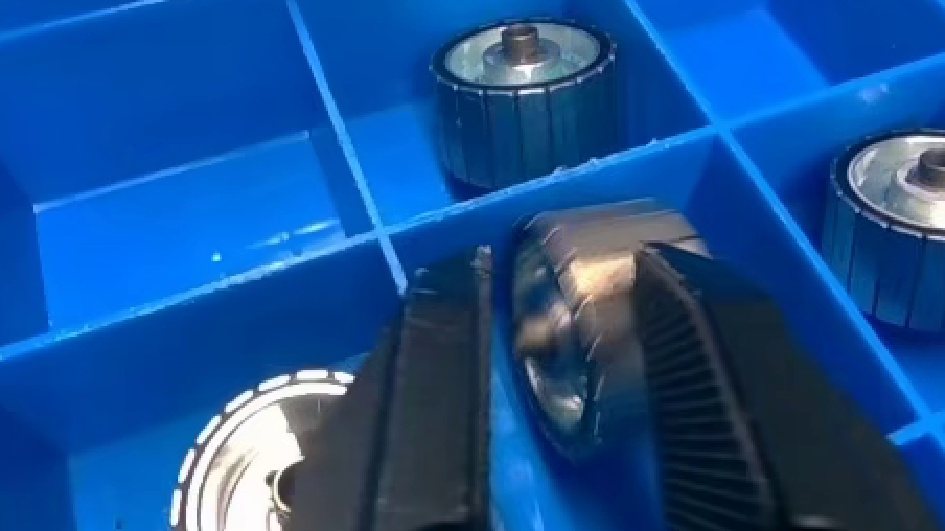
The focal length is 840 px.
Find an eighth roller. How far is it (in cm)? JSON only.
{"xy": [571, 314], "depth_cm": 10.4}
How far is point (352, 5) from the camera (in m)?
0.140
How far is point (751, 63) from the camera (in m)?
0.177
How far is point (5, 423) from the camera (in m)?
0.109
